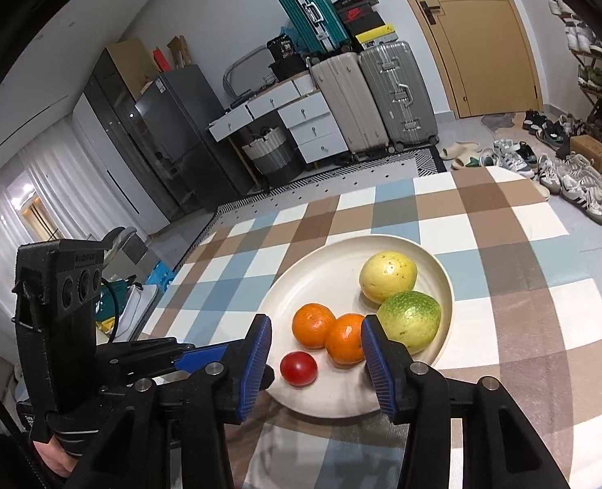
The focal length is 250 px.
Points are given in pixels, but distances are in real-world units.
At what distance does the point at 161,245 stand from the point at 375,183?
247.4cm

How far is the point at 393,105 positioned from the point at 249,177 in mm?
1403

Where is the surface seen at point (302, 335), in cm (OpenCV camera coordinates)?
(0.1, 7.8, 20.5)

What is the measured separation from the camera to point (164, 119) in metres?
1.76

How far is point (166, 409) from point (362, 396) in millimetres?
149

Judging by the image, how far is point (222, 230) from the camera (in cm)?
57.9

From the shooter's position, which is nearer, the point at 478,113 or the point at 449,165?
the point at 449,165

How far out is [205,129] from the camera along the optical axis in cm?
185.9

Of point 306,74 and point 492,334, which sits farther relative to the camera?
point 306,74

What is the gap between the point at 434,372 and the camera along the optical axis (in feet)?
0.22

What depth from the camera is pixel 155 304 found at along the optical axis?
0.76 metres

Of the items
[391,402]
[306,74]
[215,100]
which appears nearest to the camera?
[391,402]

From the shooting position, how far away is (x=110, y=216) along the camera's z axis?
8.668ft

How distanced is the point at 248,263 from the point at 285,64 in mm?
1573

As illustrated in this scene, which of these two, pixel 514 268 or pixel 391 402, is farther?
pixel 514 268

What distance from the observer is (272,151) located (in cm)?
180.5

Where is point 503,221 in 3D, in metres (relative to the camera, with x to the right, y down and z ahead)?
(0.230, -0.031, 0.216)

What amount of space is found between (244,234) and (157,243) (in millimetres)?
2965

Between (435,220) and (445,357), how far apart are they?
17.6 centimetres

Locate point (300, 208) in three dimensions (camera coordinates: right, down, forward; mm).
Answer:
(-2, -67, 464)

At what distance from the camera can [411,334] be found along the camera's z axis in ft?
0.49

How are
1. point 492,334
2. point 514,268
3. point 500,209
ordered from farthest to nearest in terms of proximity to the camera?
point 500,209
point 514,268
point 492,334

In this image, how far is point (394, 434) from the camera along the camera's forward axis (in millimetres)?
129
